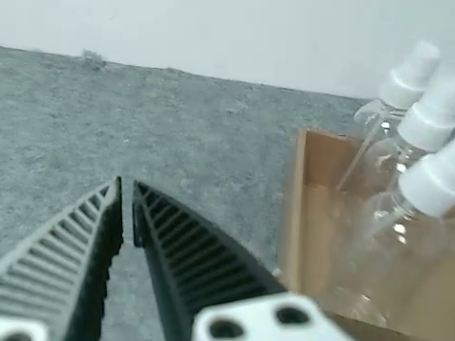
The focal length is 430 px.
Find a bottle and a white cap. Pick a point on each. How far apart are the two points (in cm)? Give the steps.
Bottle: at (363, 269), depth ≈ 23.8 cm
White cap: at (406, 83), depth ≈ 25.6 cm
Gap across the image ≈ 11.0 cm
Depth gap = 25.6 - 23.8 = 1.8 cm
Straight-line distance = √(gap across the image² + depth gap²) = √(11.0² + 1.8²) = 11.1 cm
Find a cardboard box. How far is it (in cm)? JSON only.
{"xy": [437, 313], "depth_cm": 25.4}
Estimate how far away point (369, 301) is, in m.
0.239
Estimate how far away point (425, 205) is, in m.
0.190
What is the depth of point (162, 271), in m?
0.093
